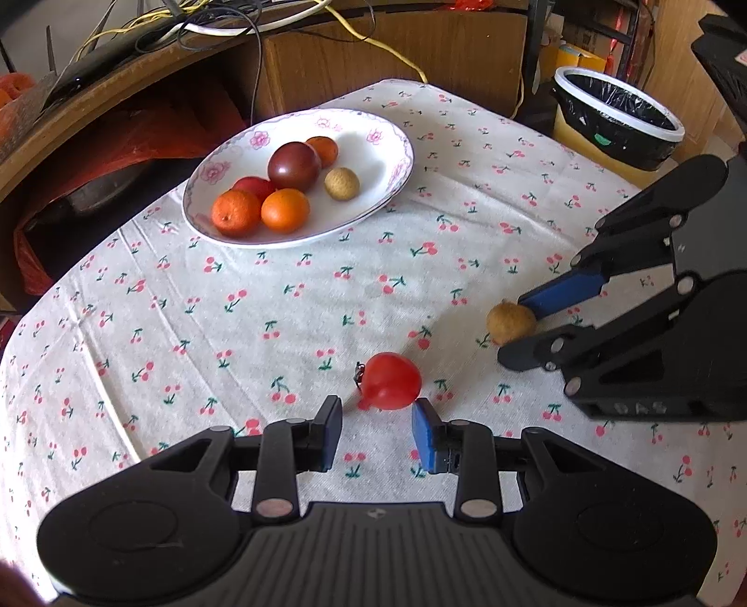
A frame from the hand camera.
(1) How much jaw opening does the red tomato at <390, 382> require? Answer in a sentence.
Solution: Edge to edge, the red tomato at <390, 382> spans 1.1 inches.
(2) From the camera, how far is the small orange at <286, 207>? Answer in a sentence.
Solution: Measured from the camera, the small orange at <286, 207> is 8.4 inches away.
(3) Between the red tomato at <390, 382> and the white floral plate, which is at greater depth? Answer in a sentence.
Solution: Of the red tomato at <390, 382> and the white floral plate, the camera is farther from the white floral plate.
